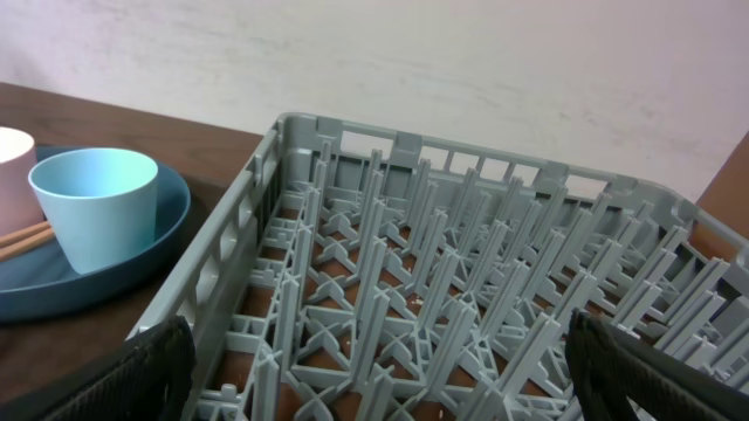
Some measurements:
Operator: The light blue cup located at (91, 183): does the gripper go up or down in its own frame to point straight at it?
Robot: down
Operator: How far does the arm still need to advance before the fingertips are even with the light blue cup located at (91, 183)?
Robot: 20.0 centimeters
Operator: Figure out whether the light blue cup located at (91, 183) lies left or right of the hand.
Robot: left
